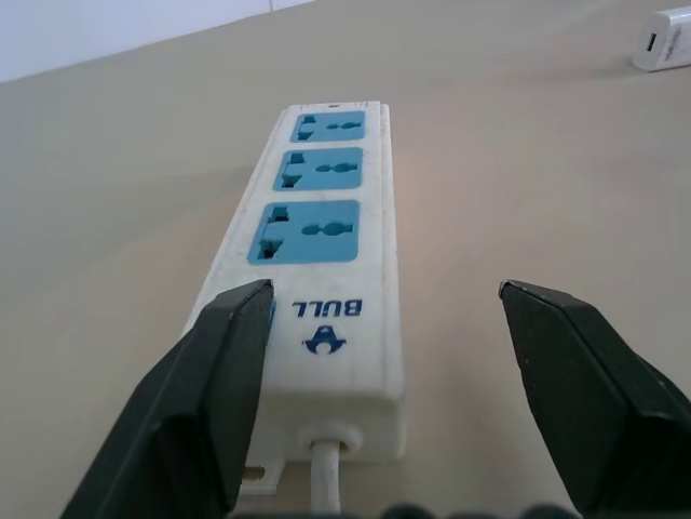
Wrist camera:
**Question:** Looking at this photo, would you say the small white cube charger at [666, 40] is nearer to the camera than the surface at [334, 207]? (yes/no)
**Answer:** no

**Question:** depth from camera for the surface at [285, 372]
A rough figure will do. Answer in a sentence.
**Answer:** From the viewpoint of this photo, the surface at [285, 372] is 9 centimetres away.

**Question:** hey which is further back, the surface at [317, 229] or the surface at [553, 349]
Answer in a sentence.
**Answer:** In this photo, of the surface at [317, 229] and the surface at [553, 349], the more distant one is the surface at [317, 229].

